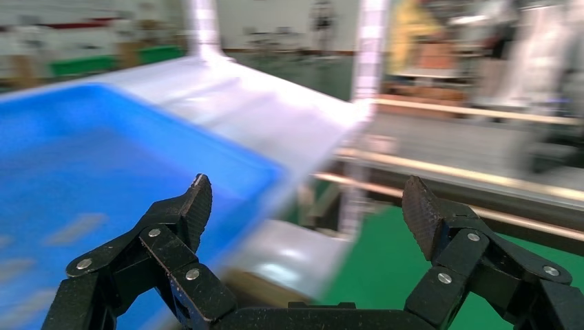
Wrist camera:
[request] Farther one, point (88, 47) or the tray at (76, 157)? Tell me briefly.
[reply] That would be point (88, 47).
[request] Farther one, point (97, 172) or point (435, 38)? Tell me briefly.
[reply] That would be point (435, 38).
[request] Farther one, point (124, 273) or point (113, 232)? Tell me briefly.
[reply] That would be point (113, 232).
